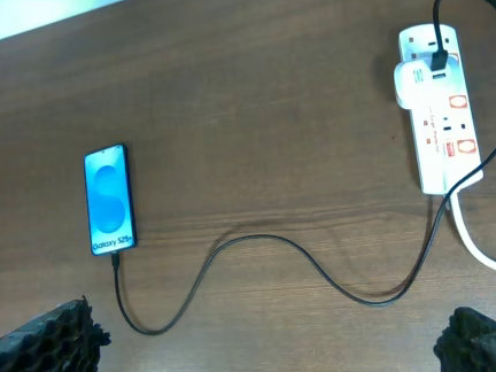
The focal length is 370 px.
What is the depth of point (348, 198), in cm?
47.1
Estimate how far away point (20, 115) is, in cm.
64.7
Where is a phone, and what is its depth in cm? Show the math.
Location: (107, 168)
Opposite edges: (103, 148), (114, 250)
Size in the image = sqrt((114 - 103)^2 + (250 - 148)^2) = 103 px
Real size ≈ 15.7 cm
Distance = focal length * real size / size in the image = 370 * 15.7 / 103 = 56.4 cm
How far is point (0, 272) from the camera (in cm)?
59.6
